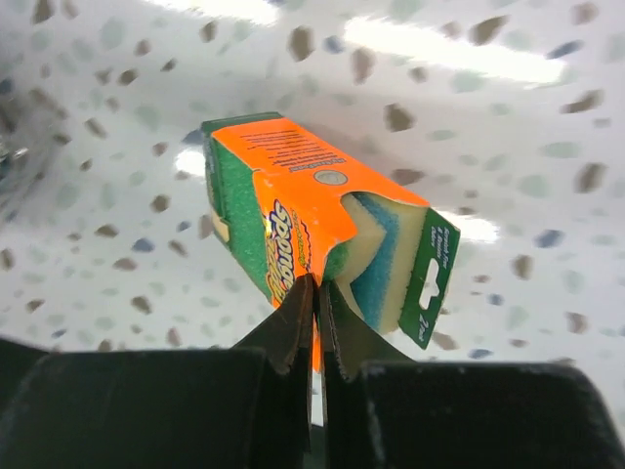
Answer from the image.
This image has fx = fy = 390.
A string stretched from point (560, 163) to point (74, 267) would measure 0.38 metres.
Weighing point (560, 163) against point (441, 257) for camera distance, the nearer is point (441, 257).
Point (387, 121) is at a depth of 0.25 metres.
In this photo, of point (566, 273) and point (74, 267), the one closer to the camera is point (566, 273).
The distance from point (387, 121) to point (566, 273) is 0.17 metres.
Between point (302, 47) and point (59, 342), the nearer to the camera turns out to be point (302, 47).
The real-world distance between point (59, 342) and point (302, 47) is approximately 0.35 metres.
